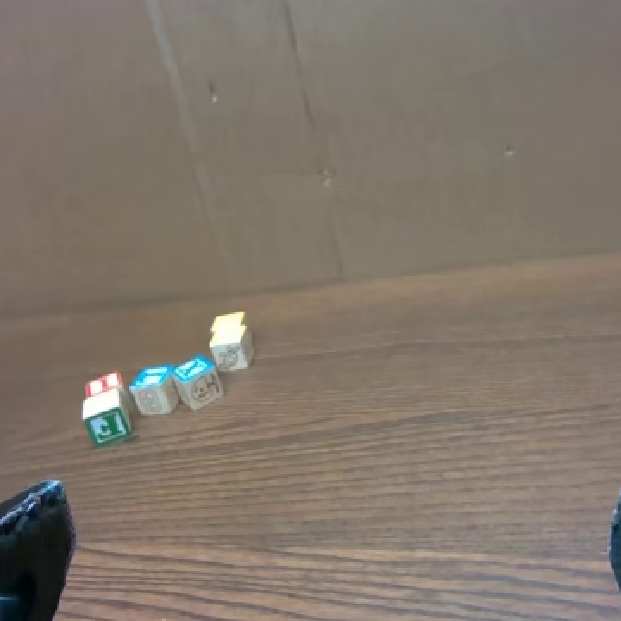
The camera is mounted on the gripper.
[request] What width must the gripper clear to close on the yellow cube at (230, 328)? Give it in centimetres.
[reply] Around 3.9 centimetres, I'd say.
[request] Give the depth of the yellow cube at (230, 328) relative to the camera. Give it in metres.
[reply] Roughly 0.530 metres from the viewpoint.
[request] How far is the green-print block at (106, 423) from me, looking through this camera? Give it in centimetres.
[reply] About 45.1 centimetres from the camera.
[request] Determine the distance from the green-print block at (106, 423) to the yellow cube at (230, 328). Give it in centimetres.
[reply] Looks like 13.8 centimetres.
